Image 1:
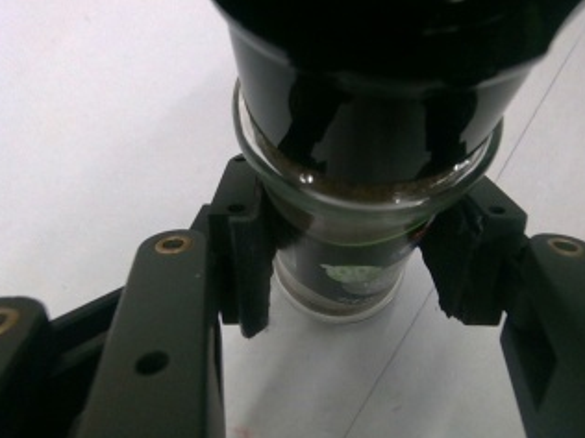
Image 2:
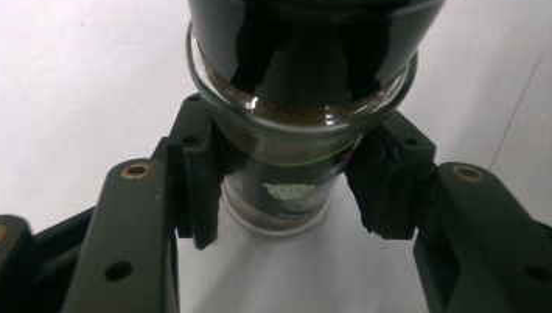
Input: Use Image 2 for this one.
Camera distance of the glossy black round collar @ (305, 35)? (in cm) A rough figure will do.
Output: 3
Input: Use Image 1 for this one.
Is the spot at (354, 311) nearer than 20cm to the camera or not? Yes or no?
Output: Yes.
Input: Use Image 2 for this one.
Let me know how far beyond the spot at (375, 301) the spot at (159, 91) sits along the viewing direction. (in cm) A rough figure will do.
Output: 3
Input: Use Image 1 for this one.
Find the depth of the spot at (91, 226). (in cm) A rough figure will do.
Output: 15
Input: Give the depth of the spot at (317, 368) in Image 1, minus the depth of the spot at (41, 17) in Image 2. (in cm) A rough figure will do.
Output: -4
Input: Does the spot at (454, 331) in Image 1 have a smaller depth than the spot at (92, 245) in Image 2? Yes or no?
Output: No.
